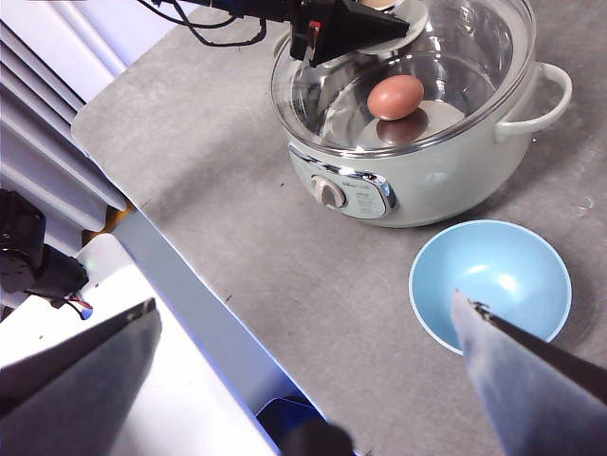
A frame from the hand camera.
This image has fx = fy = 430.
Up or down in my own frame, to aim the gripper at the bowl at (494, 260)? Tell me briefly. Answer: It's down.
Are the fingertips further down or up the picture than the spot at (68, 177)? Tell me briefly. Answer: In the picture, the fingertips appear further down.
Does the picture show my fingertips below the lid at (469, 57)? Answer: Yes.
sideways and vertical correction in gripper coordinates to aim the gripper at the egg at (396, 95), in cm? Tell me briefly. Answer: You'd move 8.5 centimetres to the right and 4.0 centimetres up.
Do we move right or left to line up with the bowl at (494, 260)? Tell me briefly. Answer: right
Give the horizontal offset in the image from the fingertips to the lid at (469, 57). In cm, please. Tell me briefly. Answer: It comes to 16.4 centimetres to the right.
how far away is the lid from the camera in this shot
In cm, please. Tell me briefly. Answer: Roughly 44.4 centimetres from the viewpoint.
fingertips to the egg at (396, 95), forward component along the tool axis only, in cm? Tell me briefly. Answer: 32.3 centimetres along the approach axis.
